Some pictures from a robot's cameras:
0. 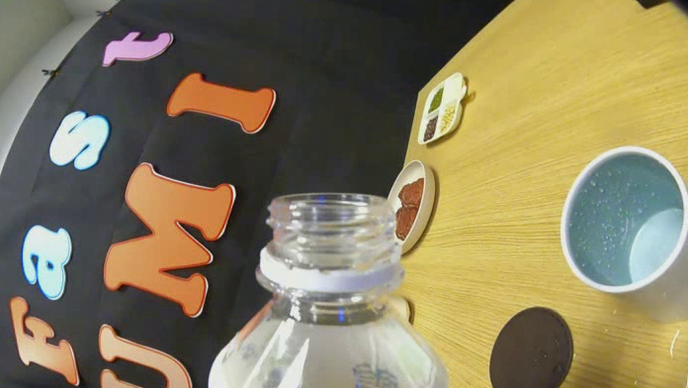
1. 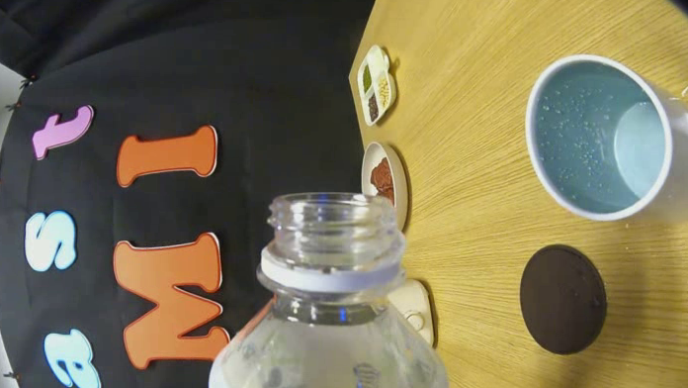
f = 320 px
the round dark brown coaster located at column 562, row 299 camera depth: 219 millimeters
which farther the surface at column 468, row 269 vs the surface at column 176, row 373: the surface at column 176, row 373
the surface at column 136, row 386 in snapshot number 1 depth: 559 millimeters
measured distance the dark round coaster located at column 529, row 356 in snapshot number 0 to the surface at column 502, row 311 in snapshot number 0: 73 millimeters
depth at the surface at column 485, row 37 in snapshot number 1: 307 millimeters
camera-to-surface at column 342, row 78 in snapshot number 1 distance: 883 millimeters
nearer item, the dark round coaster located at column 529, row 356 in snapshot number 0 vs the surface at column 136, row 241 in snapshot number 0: the dark round coaster located at column 529, row 356 in snapshot number 0
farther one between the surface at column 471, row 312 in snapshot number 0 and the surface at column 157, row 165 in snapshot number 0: the surface at column 157, row 165 in snapshot number 0
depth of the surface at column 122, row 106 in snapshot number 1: 803 millimeters
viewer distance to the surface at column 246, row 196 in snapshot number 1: 747 millimeters
